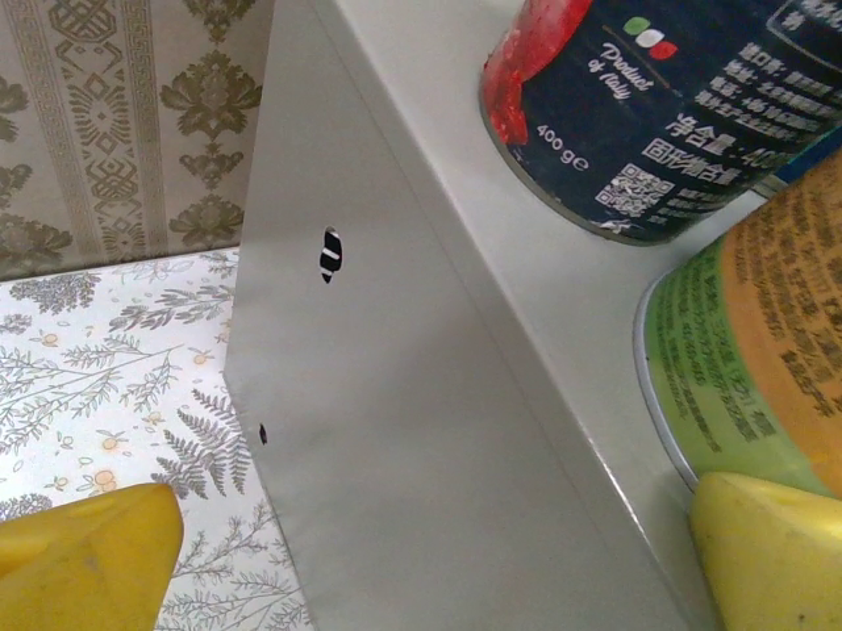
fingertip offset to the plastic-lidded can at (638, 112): 1.6 inches right, 2.5 inches up, 1.5 inches forward
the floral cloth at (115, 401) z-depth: 15.2 inches
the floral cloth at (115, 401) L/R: left
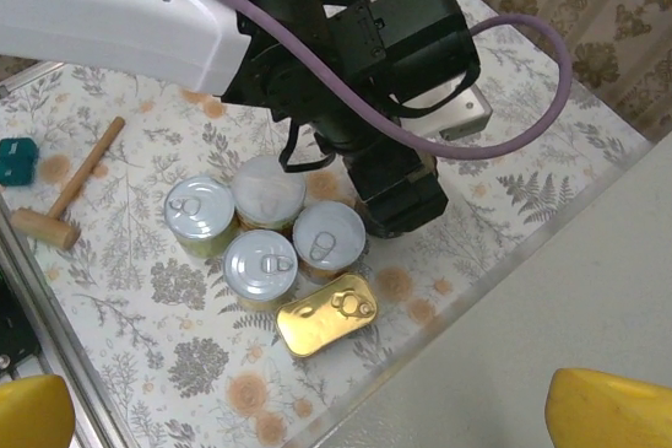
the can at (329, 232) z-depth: 19.5 inches
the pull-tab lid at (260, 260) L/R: left
